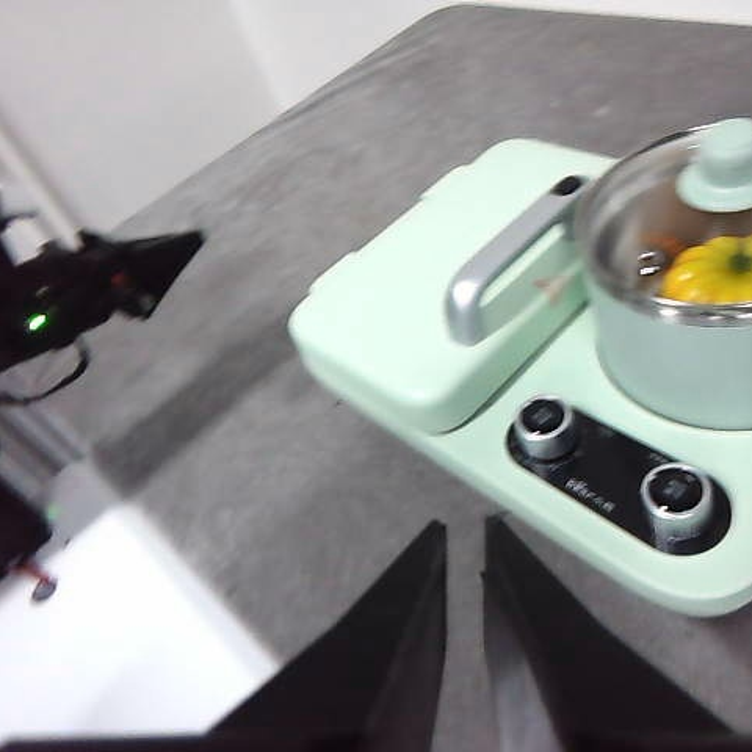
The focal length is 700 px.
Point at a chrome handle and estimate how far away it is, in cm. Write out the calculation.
Pixel: (552, 210)
Edge pixels: (450, 333), (553, 187)
Apparent size = √((553 − 450)² + (333 − 187)²) = 179 px
Real size ≈ 11.7 cm
Depth = focal length × real size ÷ apparent size = 700 × 11.7 ÷ 179 = 45.8 cm
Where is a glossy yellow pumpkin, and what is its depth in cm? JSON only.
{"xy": [726, 270], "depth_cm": 38.5}
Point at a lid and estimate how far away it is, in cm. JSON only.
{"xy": [697, 199], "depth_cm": 35.4}
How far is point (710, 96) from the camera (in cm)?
70.9
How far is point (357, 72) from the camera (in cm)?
97.8
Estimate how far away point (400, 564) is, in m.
0.104
